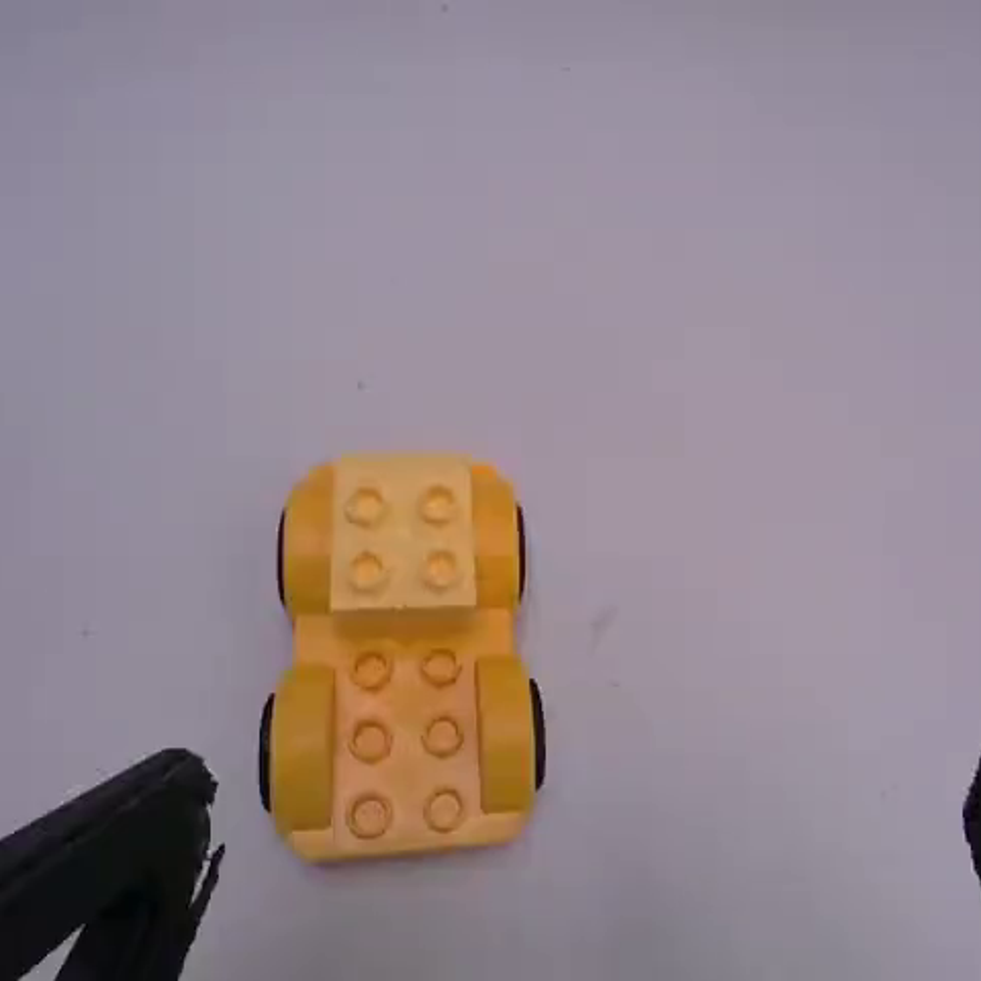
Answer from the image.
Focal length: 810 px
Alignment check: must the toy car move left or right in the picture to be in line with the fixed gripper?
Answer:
Right
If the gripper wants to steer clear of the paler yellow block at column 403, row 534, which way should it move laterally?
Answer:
Right
